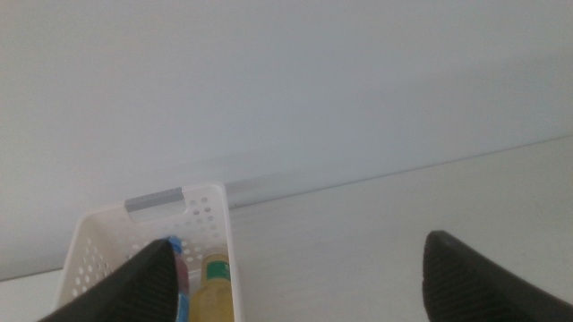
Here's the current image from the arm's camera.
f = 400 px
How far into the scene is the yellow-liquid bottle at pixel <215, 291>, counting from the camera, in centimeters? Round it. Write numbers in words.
fifty-one centimetres
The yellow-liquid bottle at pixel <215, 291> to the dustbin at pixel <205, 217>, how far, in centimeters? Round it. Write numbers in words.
ten centimetres
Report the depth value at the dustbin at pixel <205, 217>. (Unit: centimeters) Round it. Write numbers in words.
fifty-six centimetres
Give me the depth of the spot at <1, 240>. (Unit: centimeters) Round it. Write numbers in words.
sixty-six centimetres
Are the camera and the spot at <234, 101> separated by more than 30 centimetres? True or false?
true
